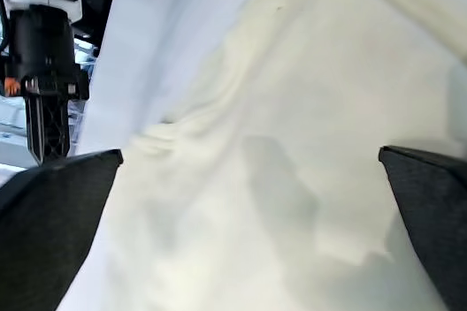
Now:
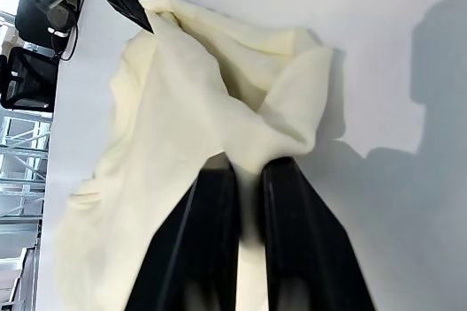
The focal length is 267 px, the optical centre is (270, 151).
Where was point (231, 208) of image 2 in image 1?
on the gripper
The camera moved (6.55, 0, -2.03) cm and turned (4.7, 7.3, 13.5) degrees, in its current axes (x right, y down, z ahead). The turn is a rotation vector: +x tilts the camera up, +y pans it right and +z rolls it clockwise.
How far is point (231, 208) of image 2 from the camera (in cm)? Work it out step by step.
Match in image 1: it moves with the camera, so can't triangulate
Estimated depth ≈ 6.6 cm
